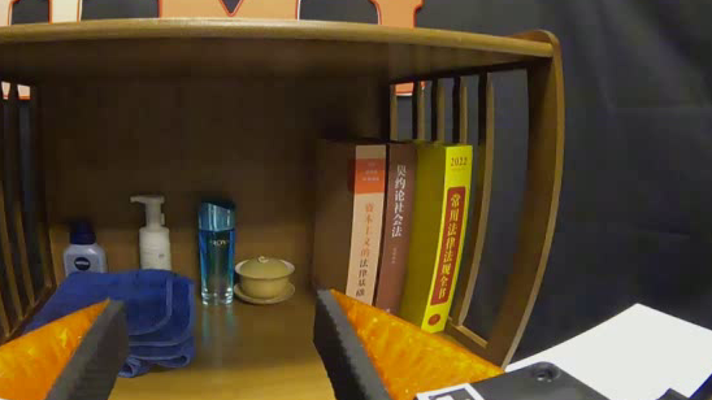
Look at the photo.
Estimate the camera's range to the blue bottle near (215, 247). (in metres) 0.580m.
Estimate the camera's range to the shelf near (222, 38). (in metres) 0.245m.
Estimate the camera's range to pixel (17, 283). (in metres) 0.407m.
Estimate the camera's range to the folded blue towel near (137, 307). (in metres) 0.425m.
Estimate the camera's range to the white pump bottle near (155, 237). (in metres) 0.564m.
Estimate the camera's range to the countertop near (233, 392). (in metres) 0.397m.
